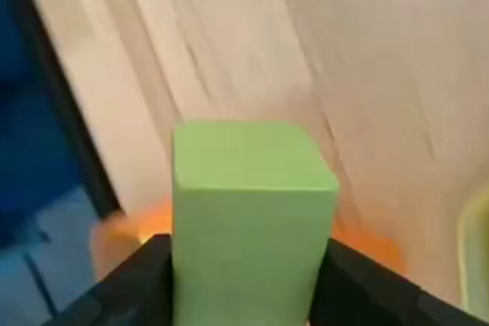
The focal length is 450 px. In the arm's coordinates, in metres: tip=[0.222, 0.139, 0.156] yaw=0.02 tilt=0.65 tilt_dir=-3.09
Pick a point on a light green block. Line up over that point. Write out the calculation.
Light green block: pixel (250, 254)
Where the gripper would land: (239, 250)
Offset right in the picture ≈ 0.012 m
Offset up in the picture ≈ 0.012 m
Picture right, in the arm's axes = (cos(yaw), sin(yaw)) = (cos(0.02), sin(0.02)) = (1.000, 0.020)
Picture up, in the arm's axes = (-sin(yaw), cos(yaw)) = (-0.020, 1.000)
Move = offset right * picture right + offset up * picture up = 0.012 * (1.000, 0.020) + 0.012 * (-0.020, 1.000) = (0.012, 0.012) m
Goal = tip + move = (0.222, 0.139) + (0.012, 0.012) = (0.234, 0.151) m
Distance to move = sqrt(0.012^2 + 0.012^2) = 0.017 m
Lined up before moving (within 0.02 m)? 0.017 < 0.02, so yes
